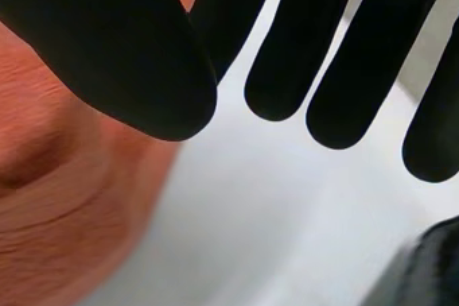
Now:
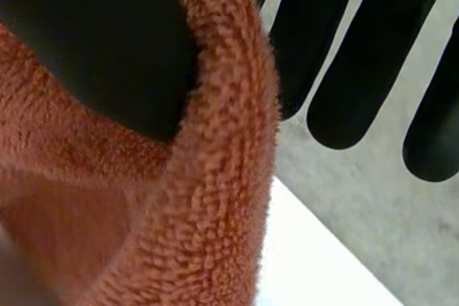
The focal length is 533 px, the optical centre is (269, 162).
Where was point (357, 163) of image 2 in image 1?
out of view
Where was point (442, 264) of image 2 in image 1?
out of view
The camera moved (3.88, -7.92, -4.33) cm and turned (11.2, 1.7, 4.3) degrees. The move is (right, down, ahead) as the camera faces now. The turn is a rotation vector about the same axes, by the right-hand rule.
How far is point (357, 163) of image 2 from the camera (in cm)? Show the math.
Same point in image 1: out of view, so can't triangulate
Depth ≈ 63.8 cm
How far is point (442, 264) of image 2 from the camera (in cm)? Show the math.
Same point in image 1: out of view, so can't triangulate
Depth ≈ 62.2 cm
